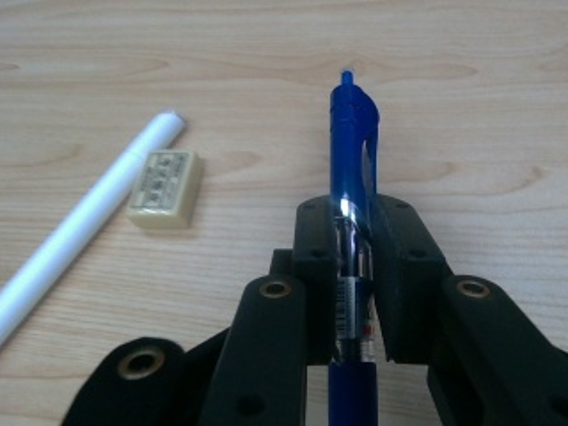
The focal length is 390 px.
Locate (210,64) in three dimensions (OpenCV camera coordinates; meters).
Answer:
(-0.040, -0.081, 0.213)

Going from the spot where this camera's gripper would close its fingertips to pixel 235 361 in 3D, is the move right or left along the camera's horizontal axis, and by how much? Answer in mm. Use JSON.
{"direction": "left", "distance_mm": 25}

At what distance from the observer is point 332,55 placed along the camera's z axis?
200 mm

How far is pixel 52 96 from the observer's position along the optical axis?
0.223m

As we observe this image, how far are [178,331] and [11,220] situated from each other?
10.2 centimetres

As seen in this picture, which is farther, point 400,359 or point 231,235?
point 231,235

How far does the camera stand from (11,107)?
0.738ft

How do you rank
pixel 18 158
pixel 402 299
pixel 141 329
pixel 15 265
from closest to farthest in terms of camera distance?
pixel 402 299 < pixel 141 329 < pixel 15 265 < pixel 18 158

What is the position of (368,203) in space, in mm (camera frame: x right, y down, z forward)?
(24, -3, 108)

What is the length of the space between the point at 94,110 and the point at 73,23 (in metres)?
0.091

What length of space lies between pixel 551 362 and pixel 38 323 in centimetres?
16.7

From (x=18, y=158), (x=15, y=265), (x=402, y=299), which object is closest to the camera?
(x=402, y=299)

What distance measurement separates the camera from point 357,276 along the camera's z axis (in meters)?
0.094

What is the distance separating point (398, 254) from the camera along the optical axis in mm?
77

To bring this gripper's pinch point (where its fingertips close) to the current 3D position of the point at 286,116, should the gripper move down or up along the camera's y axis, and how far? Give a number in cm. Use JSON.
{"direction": "up", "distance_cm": 5.2}

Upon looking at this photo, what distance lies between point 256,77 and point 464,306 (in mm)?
168

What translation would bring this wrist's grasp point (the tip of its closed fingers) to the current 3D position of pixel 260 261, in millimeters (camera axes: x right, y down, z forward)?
(-26, 12, 37)

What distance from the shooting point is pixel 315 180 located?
0.163 meters

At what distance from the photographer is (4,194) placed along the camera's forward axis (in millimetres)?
191

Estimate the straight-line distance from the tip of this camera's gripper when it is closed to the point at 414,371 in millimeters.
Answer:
51

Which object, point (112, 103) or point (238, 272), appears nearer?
point (238, 272)

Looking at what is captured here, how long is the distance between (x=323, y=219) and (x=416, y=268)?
1.10 inches

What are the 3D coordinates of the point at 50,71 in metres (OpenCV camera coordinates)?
(-0.136, -0.083, 0.236)

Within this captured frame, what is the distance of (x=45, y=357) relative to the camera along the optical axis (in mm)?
146

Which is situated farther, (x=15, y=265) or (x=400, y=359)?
(x=15, y=265)

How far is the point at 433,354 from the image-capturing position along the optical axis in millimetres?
76

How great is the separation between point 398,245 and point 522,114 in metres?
0.125
